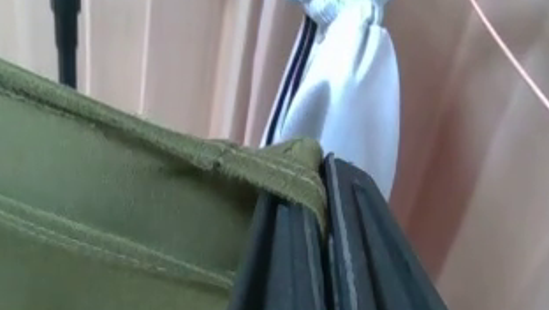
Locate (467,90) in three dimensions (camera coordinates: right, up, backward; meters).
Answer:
(0.234, 0.077, -0.698)

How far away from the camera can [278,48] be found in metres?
0.772

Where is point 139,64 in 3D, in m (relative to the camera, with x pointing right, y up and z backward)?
(-0.200, 0.134, -0.860)

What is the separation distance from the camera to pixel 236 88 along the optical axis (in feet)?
2.703

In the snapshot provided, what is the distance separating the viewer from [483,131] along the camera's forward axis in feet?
2.326

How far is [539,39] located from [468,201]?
0.228 m

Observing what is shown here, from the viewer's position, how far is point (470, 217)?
76.6 cm

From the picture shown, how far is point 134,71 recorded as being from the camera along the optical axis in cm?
87.9

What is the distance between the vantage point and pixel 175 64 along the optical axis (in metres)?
0.850

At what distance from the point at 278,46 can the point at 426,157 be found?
9.70 inches

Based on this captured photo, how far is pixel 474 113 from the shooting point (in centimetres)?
70.5

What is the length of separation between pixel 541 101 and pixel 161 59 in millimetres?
515

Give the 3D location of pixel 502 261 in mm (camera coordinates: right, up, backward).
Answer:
(313, -146, -771)

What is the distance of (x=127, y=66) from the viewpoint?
0.887 meters

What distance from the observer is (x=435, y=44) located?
69.0cm
